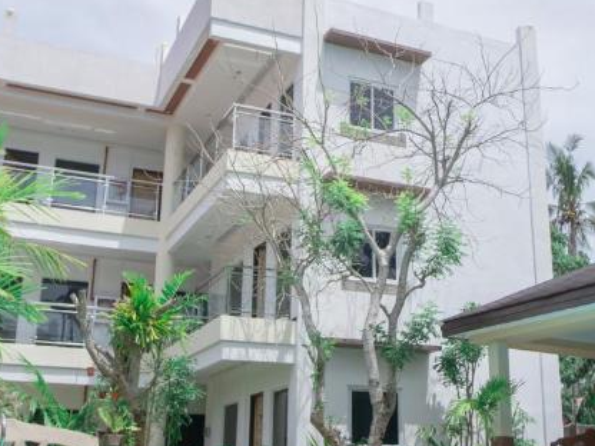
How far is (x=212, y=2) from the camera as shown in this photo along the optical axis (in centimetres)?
1695

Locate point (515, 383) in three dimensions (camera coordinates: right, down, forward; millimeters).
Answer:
(4535, 3334, 16863)

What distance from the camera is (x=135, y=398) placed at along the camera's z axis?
46.2 feet

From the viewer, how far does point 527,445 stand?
51.6ft

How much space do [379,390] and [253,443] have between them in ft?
15.3

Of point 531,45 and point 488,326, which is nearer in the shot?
point 488,326

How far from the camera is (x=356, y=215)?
48.2 feet

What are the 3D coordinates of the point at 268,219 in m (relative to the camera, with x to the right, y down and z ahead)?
(-0.53, -0.07, 16.17)

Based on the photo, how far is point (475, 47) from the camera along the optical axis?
1910cm

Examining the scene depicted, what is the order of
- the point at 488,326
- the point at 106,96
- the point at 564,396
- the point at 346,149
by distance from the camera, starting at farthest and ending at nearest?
the point at 564,396
the point at 106,96
the point at 346,149
the point at 488,326

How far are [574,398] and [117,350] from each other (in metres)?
16.7

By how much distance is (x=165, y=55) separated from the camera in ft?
72.6

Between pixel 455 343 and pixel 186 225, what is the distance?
6324 mm

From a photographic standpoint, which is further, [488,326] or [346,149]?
[346,149]

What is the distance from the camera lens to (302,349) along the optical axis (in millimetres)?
15443

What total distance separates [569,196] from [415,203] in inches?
727

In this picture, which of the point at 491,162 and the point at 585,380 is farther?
the point at 585,380

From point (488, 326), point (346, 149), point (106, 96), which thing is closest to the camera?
point (488, 326)

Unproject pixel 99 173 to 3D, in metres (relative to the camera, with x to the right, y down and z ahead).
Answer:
(-5.17, -1.30, 22.51)

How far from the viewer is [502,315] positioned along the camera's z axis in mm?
13915

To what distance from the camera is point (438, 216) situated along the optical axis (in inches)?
629

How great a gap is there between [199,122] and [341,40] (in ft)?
16.6

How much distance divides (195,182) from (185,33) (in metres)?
3.29
